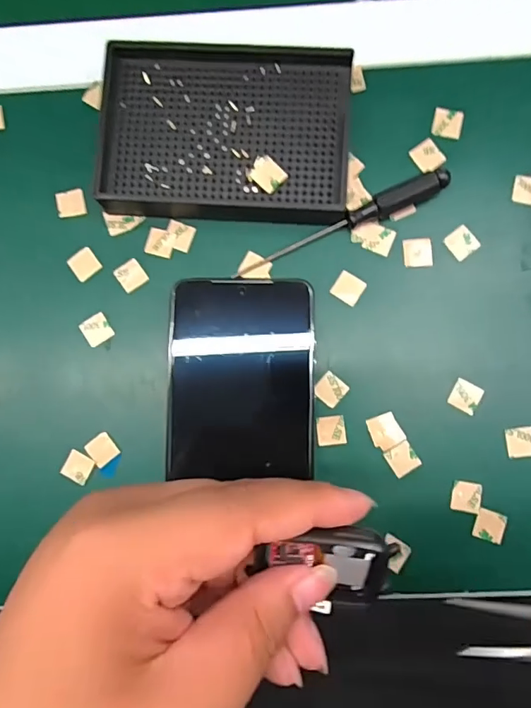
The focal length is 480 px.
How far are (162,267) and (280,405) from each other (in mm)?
105

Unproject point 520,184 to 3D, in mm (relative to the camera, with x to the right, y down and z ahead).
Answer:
(144, -96, 271)

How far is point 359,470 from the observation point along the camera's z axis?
262mm

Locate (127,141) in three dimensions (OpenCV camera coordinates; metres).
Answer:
(-0.077, -0.118, 0.268)

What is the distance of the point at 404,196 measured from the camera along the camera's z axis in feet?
0.859

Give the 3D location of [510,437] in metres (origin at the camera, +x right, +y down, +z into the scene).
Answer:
(0.134, 0.046, 0.261)

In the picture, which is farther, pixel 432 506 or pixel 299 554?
pixel 432 506

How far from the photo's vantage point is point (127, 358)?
272mm

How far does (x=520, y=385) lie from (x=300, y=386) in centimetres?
12.2

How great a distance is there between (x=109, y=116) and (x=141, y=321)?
114mm

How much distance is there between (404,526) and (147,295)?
7.52 inches

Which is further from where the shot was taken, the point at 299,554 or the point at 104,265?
the point at 104,265

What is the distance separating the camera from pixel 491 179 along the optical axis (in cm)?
27.2

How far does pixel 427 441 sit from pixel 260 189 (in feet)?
0.543

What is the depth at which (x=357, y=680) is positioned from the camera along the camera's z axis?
0.729 feet

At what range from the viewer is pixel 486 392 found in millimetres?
264

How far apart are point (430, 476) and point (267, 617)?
145 millimetres

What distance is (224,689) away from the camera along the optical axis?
0.435 ft

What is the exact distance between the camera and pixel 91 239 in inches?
11.06

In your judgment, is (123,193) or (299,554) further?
(123,193)

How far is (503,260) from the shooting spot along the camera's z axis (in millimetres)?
270
